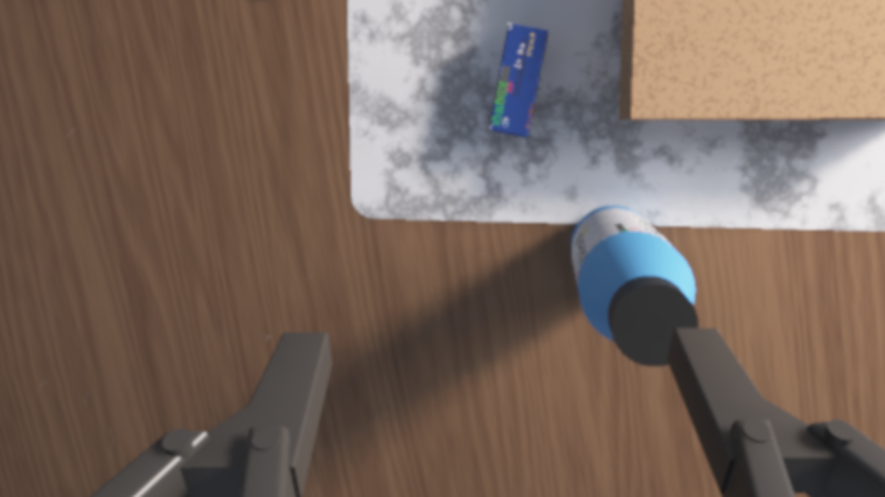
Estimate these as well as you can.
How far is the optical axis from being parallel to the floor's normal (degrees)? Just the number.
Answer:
14
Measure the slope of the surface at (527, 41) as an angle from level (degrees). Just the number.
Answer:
0
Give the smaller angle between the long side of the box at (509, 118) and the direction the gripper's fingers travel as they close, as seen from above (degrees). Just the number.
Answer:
80
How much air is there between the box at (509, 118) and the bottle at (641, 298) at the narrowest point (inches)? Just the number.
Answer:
2.2
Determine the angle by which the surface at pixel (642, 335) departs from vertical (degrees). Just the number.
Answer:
90
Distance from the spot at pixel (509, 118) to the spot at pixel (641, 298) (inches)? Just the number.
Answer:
5.9
